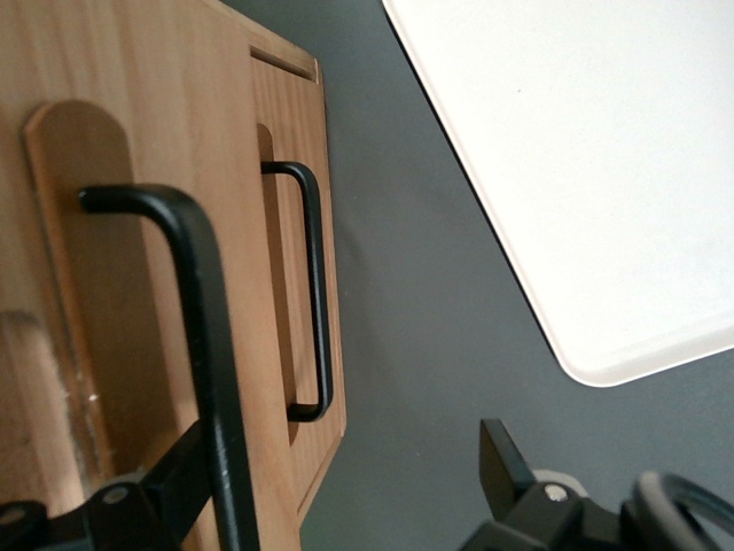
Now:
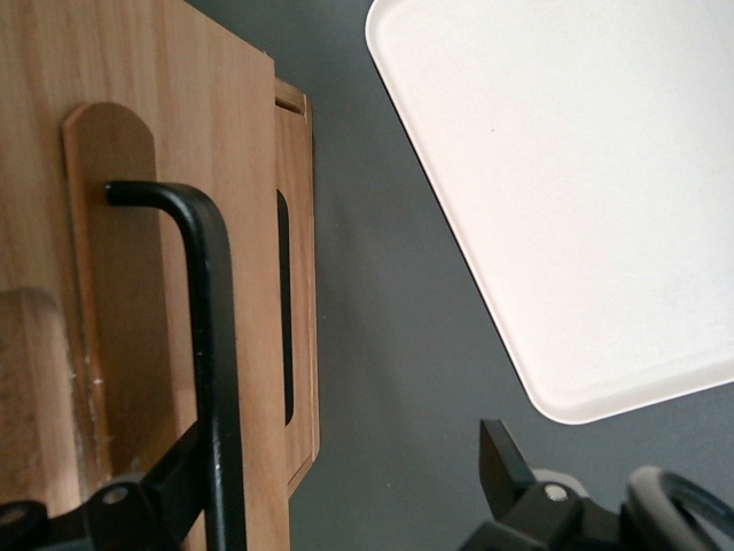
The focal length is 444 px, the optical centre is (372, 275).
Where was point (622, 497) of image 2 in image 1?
[650, 453]
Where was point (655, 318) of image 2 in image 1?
[687, 278]
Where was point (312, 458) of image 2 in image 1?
[341, 434]
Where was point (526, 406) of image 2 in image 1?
[556, 372]
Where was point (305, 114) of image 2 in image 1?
[317, 80]
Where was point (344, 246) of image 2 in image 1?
[364, 219]
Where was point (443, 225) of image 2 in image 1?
[468, 193]
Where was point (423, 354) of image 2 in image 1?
[450, 325]
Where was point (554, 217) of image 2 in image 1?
[584, 180]
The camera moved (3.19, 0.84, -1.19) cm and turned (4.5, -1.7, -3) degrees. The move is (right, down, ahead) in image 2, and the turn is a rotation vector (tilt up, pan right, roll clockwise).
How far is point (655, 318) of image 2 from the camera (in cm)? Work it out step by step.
In image 1: (687, 278)
Lens distortion: small
Corrected for the turn = (687, 278) rotated by (-4.5, 1.7, 3) degrees = (707, 331)
Shift in x = 707 − 655 = 52 px
Pixels from centre = 707 − 372 = 335 px
Depth = (focal length × move right − pixels from centre × move ahead) ÷ shift = (444 × 3.19 − 335 × (-1.19)) ÷ 52 = (1416.36 − (-398.65)) ÷ 52 = 1815.01 ÷ 52 = 34.9 cm
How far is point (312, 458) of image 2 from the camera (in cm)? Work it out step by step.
In image 1: (341, 434)
Lens distortion: small
Corrected for the turn = (341, 434) rotated by (-4.5, 1.7, 3) degrees = (344, 473)
Shift in x = 344 − 312 = 32 px
Pixels from centre = 344 − 372 = -28 px
Depth = (focal length × move right − pixels from centre × move ahead) ÷ shift = (444 × 3.19 − (-28) × (-1.19)) ÷ 32 = (1416.36 − 33.32) ÷ 32 = 1383.04 ÷ 32 = 43.2 cm
